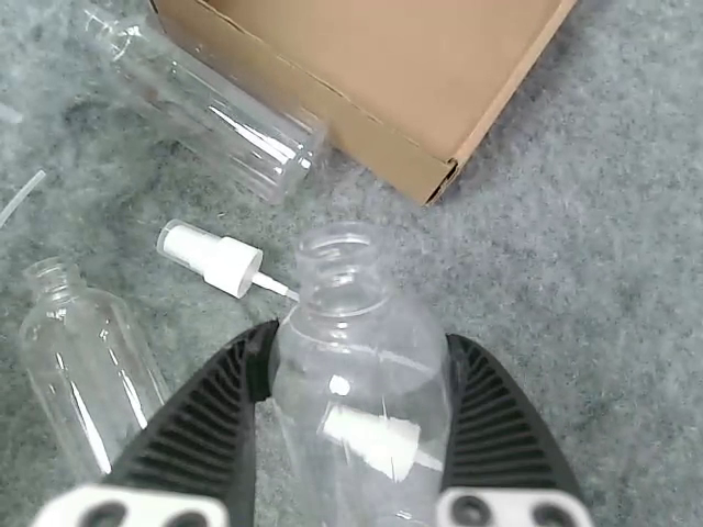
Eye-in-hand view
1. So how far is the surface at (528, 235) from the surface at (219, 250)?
15 centimeters.
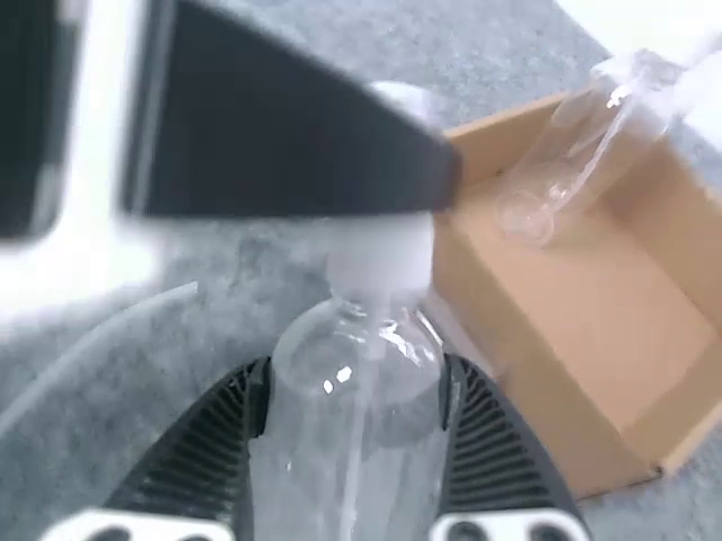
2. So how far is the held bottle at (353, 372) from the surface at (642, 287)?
22 centimeters.
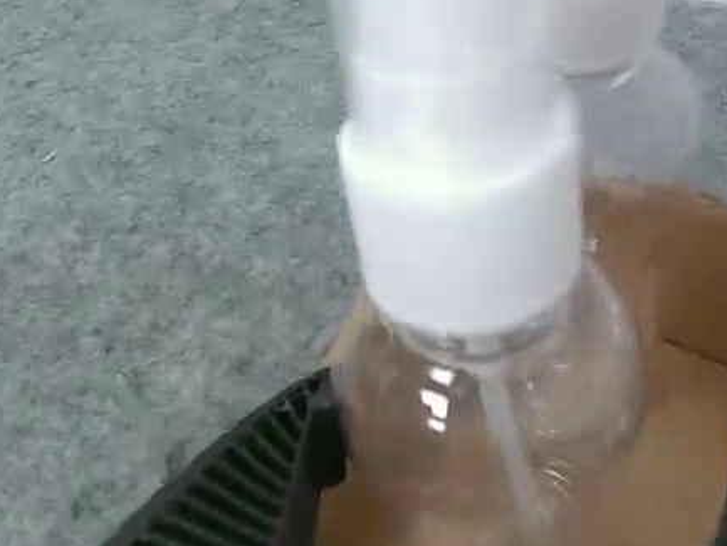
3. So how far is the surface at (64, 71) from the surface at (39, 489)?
18 centimeters.
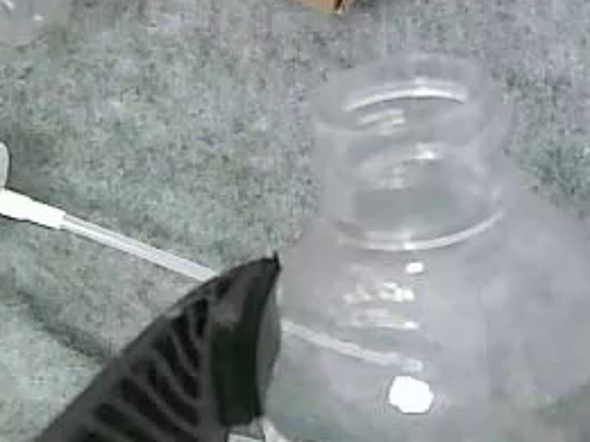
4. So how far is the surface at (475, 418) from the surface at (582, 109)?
14 centimeters.
